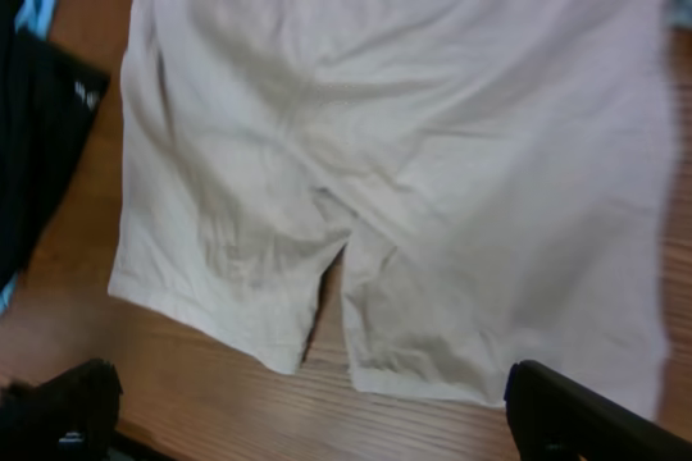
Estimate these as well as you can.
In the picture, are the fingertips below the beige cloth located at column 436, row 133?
Yes.
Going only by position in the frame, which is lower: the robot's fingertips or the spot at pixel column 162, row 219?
The robot's fingertips.
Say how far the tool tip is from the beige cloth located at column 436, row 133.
0.326 m.
